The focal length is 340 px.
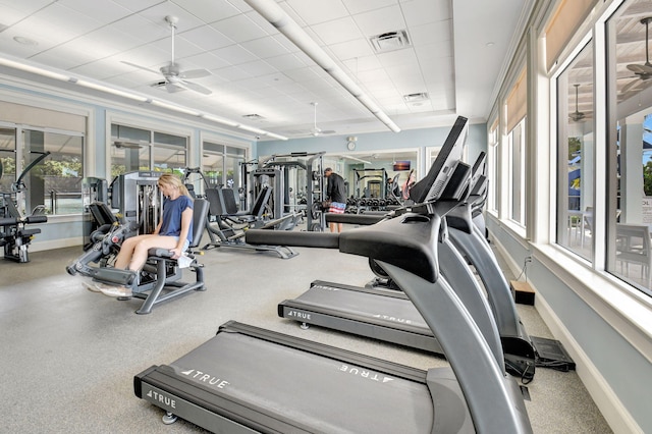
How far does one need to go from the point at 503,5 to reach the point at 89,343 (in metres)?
4.66

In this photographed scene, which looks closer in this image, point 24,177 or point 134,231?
point 134,231

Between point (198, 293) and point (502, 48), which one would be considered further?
point (502, 48)

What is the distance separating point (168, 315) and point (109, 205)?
4207 millimetres

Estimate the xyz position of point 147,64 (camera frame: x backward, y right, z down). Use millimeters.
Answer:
(-5301, -2825, -2406)

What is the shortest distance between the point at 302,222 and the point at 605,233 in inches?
339

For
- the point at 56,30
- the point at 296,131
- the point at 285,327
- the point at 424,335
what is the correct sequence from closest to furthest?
the point at 424,335
the point at 285,327
the point at 56,30
the point at 296,131

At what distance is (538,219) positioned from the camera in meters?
3.21

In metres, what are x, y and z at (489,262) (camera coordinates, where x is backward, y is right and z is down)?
(-2.04, 0.99, 0.28)

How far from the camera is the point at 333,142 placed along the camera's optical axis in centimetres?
1125

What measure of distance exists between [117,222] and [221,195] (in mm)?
2735

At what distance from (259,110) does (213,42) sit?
3698 mm

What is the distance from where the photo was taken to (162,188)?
327 cm

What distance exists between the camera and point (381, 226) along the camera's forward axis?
3.21 feet

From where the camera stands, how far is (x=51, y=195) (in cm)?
648

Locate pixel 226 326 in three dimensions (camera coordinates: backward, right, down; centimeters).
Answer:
(-235, -70, 77)

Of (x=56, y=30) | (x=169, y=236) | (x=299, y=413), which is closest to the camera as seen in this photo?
(x=299, y=413)

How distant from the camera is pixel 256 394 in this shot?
1.58 meters

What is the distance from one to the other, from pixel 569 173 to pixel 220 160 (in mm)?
9514

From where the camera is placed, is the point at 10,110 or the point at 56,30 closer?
the point at 56,30

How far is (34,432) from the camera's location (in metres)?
1.53

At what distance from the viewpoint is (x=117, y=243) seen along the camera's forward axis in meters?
3.33

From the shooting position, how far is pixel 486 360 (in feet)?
2.98
